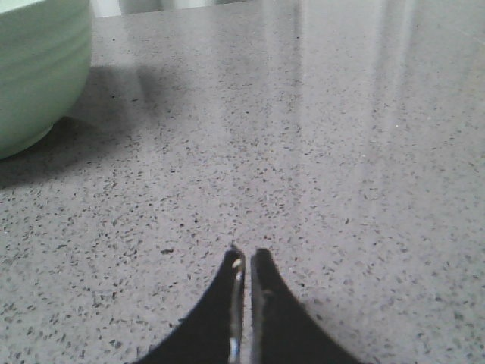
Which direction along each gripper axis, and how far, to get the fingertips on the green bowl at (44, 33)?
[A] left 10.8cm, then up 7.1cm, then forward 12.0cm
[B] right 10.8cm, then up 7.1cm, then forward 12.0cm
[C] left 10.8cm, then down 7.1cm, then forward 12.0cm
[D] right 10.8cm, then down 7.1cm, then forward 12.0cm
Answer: A
